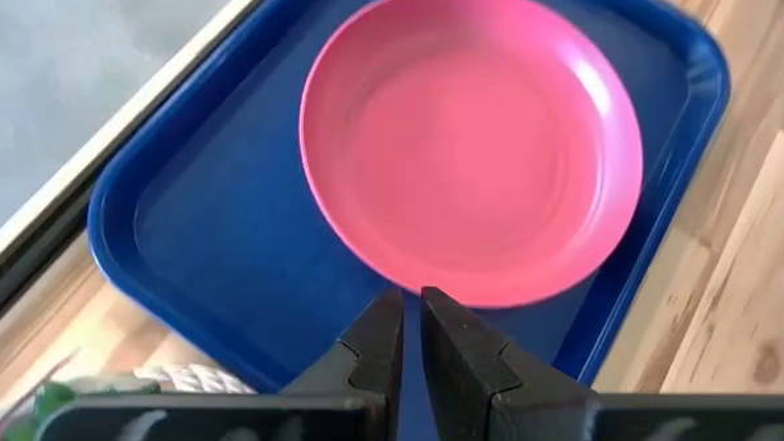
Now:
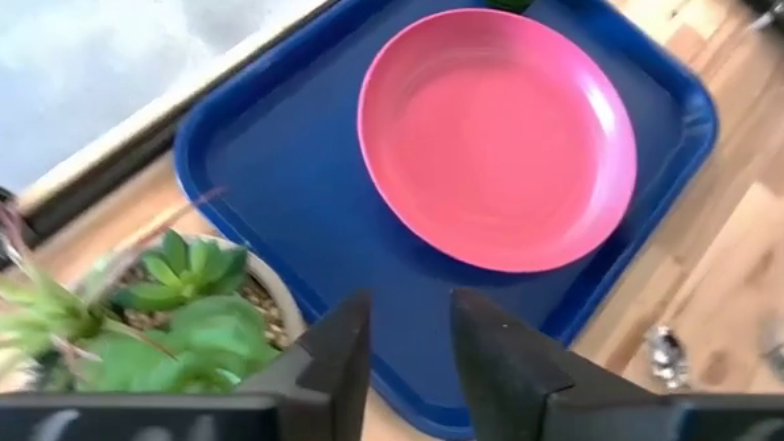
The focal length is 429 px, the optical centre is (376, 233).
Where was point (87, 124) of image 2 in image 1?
[46, 168]
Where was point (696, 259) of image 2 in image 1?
[724, 237]
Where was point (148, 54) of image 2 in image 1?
[96, 82]
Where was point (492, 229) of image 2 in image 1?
[484, 251]
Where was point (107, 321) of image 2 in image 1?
out of view
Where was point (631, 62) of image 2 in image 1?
[615, 15]
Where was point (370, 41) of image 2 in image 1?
[304, 46]
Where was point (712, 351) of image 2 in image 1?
[759, 342]
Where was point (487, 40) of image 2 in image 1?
[443, 20]
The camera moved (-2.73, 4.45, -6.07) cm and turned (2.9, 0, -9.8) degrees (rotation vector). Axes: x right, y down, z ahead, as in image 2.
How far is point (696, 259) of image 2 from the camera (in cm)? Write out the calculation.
Same point in image 1: (724, 237)
Lens distortion: small
With the camera's turn undone = (724, 237) rotated by (-2.9, 0, 9.8) degrees = (718, 318)
Parallax in y = 318 - 259 = 59 px
Pixels from centre = 318 - 233 = 85 px
Depth = (focal length * move down - pixels from centre * move ahead) / parallax = (429 * 4.45 - 85 * (-6.07)) / 59 = (1909.05 - (-515.95)) / 59 = 2425 / 59 = 41.1 cm
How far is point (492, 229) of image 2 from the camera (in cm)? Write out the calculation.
Same point in image 1: (484, 251)
Lens distortion: small
With the camera's turn undone = (484, 251) rotated by (-2.9, 0, 9.8) degrees = (478, 291)
Parallax in y = 291 - 229 = 62 px
Pixels from centre = 291 - 233 = 58 px
Depth = (focal length * move down - pixels from centre * move ahead) / parallax = (429 * 4.45 - 58 * (-6.07)) / 62 = (1909.05 - (-352.06)) / 62 = 2261.11 / 62 = 36.5 cm
